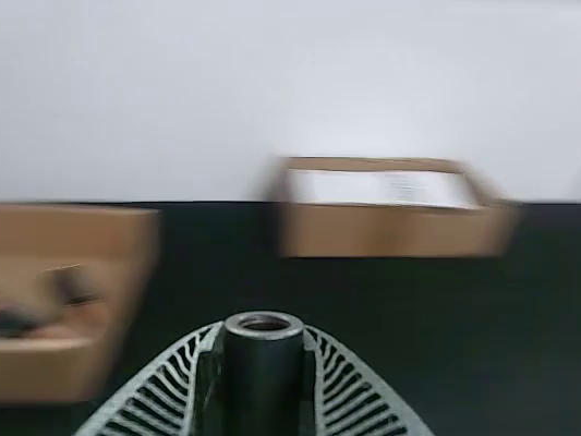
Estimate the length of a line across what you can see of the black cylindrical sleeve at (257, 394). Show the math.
True span ≈ 2.0 cm
Endpoints: (221, 392), (300, 397)
Apparent span = √((300 − 221)² + (397 − 392)²) = 79 px
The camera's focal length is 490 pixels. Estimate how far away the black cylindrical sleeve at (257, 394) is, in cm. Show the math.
Depth = focal length × true span ÷ apparent span = 490 × 2.0 ÷ 79 = 12.4 cm
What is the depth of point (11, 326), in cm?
32.7
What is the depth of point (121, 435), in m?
0.090
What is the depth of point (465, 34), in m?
0.459
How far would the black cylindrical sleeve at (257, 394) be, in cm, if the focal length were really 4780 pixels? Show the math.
Depth = focal length × true span ÷ apparent span = 4780 × 2.0 ÷ 79 = 121.0 cm
